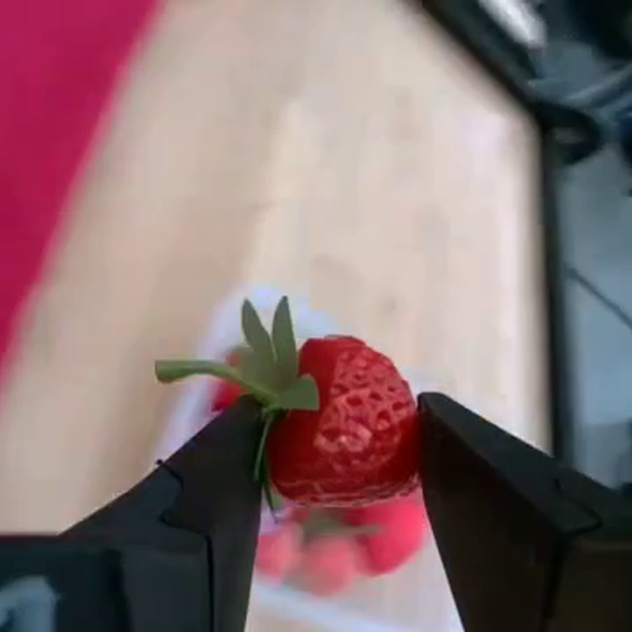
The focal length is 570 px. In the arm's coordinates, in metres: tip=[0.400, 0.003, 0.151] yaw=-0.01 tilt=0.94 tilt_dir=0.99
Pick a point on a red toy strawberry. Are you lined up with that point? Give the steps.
Red toy strawberry: pixel (345, 423)
Where the gripper would land if lowered straight down: (339, 416)
Offset right in the picture ~ -0.010 m
Offset up in the picture ~ -0.004 m
Picture right, in the arm's axes = (cos(yaw), sin(yaw)) = (cos(-0.01), sin(-0.01)) = (1.000, -0.010)
Picture up, in the arm's axes = (-sin(yaw), cos(yaw)) = (0.010, 1.000)
Move = offset right * picture right + offset up * picture up = -0.010 * (1.000, -0.010) + (-0.004) * (0.010, 1.000) = (-0.010, -0.004) m
New position = tip + move = (0.400, 0.003) + (-0.010, -0.004) = (0.390, -0.001) m
Distance to move = sqrt((-0.010)**2 + (-0.004)**2) = 0.011 m
Lined up (within 0.02 m)? 0.011 < 0.02, so yes
